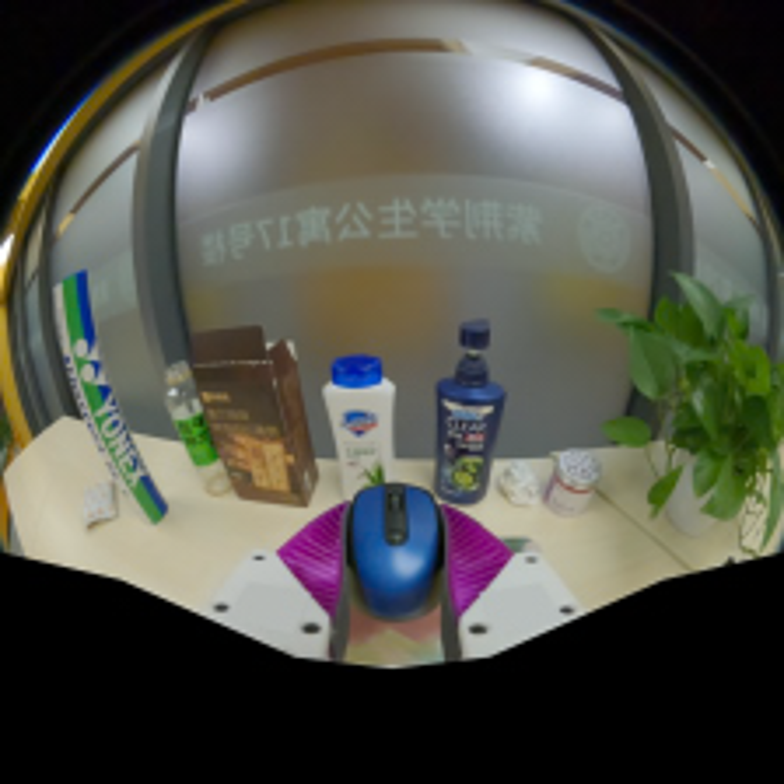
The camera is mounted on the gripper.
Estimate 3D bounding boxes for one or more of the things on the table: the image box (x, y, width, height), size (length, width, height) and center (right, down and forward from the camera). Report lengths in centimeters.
1. crumpled white paper: [500, 458, 42, 46]; [5.5, 4.8, 3.9]; [18.1, 13.4, 38.8] cm

